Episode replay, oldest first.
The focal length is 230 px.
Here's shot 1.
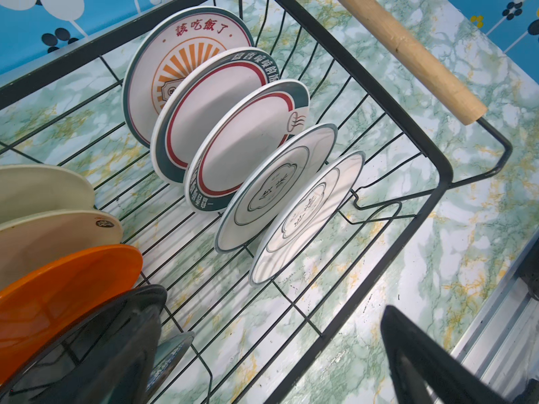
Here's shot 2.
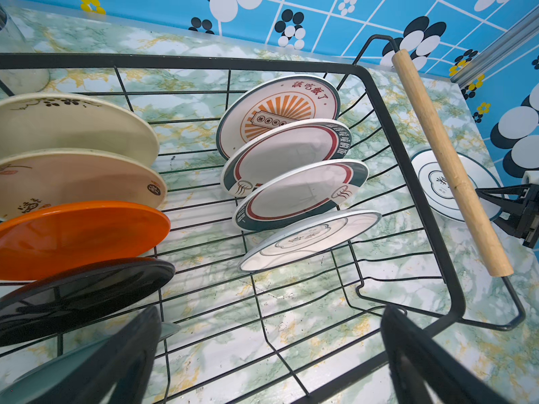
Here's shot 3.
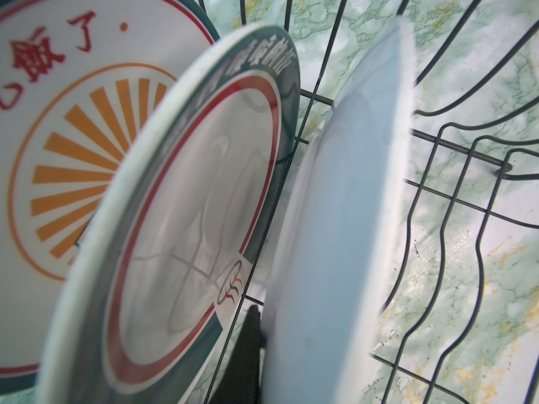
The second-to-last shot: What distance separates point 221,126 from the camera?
0.270 meters.
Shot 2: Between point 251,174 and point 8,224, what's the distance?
0.223 meters.
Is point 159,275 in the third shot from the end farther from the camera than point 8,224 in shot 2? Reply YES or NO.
YES.
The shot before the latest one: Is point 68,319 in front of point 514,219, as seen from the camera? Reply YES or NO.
YES.
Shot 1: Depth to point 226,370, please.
0.296 meters.
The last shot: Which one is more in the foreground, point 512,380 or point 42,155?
Point 42,155.
